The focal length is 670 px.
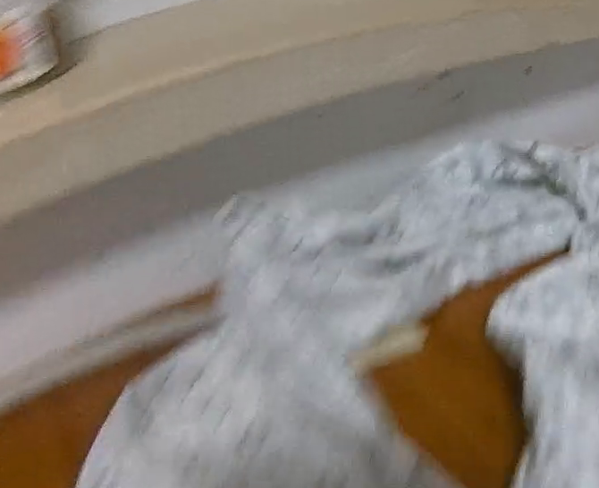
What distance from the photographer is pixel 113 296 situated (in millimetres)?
294

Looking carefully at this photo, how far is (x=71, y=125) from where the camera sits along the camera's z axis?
21.5 centimetres

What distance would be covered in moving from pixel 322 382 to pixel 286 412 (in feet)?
0.06

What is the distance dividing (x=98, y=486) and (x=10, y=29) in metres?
0.17

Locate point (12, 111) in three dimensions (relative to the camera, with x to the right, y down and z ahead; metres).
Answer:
(-0.106, -0.051, 0.231)

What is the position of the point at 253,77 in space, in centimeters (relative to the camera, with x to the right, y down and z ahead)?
(-1.8, -6.0, 24.0)

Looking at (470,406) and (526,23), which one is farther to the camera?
(526,23)

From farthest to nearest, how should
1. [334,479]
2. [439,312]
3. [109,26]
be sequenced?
[109,26]
[439,312]
[334,479]

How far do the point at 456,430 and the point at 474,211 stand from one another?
0.12m

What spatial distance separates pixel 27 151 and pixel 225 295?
112 millimetres

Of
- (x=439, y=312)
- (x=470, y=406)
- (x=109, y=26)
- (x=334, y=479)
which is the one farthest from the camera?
(x=109, y=26)

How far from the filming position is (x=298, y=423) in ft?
0.74

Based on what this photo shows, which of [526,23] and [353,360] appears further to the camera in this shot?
[526,23]

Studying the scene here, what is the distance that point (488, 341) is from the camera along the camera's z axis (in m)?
0.26

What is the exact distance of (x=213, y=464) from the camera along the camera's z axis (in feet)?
0.71

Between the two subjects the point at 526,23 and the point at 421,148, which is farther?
the point at 421,148

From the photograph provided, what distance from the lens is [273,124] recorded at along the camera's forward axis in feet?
0.99

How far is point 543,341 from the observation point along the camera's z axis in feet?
0.79

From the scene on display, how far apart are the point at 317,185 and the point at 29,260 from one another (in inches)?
5.48

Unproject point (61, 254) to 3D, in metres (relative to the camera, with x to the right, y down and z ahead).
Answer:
(-0.102, 0.002, 0.277)

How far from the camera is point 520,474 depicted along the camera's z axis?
7.62 inches

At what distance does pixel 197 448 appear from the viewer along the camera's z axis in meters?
0.22

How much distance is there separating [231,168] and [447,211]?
0.10 meters
